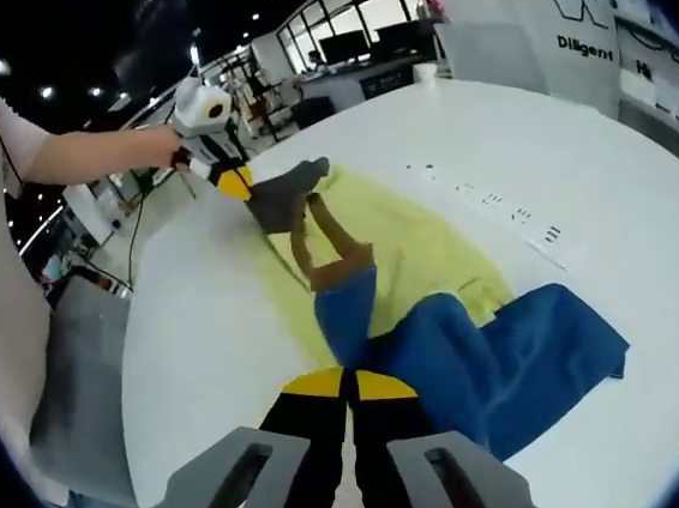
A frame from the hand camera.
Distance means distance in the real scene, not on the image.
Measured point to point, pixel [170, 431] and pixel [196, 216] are 19.2 inches apart.
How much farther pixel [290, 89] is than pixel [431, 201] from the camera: 158.0 inches.
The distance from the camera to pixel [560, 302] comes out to 5.4 inches.
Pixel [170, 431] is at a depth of 7.1 inches.
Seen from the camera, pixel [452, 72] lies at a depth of 27.8 inches.
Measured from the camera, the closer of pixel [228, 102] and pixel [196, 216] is pixel [228, 102].
